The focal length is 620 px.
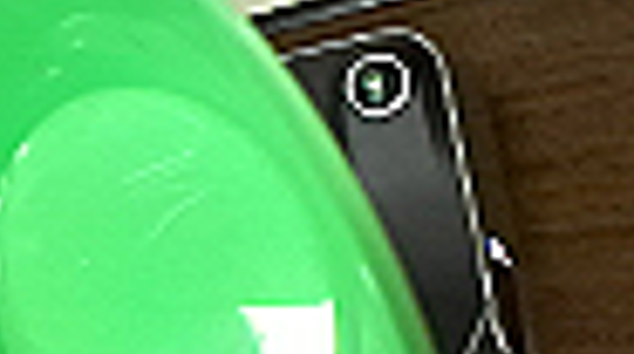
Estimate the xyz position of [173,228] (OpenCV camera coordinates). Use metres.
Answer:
(-0.040, 0.014, 0.171)

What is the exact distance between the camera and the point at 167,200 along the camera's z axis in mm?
172

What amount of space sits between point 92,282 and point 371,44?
479 mm

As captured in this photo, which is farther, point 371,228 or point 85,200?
point 85,200

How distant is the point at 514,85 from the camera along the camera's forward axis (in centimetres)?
77.9

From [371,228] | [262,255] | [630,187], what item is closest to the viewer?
[371,228]

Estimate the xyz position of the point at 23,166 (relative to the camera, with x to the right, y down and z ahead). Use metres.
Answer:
(-0.090, -0.003, 0.182)

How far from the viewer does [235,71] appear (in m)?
0.12

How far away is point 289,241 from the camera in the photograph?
0.16 meters

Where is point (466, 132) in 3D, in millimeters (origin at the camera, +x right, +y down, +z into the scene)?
(145, -43, 618)

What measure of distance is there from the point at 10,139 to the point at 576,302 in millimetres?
703

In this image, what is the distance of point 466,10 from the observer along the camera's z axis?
0.81 meters

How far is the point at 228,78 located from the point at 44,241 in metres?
0.09

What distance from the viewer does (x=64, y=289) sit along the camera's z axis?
0.18 metres

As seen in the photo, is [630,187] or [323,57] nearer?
[323,57]

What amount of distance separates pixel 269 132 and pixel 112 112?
2.54 inches

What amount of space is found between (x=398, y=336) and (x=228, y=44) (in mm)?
60

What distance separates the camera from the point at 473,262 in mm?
561

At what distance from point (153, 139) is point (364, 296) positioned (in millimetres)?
89

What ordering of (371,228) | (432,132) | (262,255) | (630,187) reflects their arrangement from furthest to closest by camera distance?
(630,187)
(432,132)
(262,255)
(371,228)

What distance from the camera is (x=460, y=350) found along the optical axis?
0.55 meters

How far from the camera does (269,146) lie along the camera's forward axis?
157mm

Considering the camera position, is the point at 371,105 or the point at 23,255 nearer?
the point at 23,255
